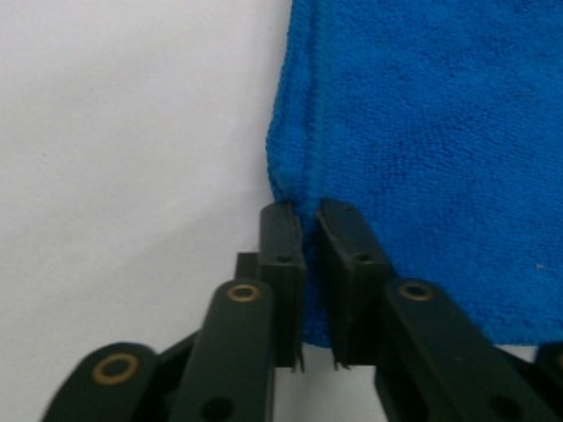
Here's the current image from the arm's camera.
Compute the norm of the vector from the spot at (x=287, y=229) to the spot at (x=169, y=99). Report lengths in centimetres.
7.1 centimetres.
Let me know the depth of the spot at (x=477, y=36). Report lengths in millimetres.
144 millimetres.
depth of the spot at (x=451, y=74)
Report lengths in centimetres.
13.3 centimetres.
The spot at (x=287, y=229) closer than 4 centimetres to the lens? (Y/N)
N.
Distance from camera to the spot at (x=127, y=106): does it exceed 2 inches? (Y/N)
Y.
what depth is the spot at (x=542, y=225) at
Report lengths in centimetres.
11.2 centimetres.
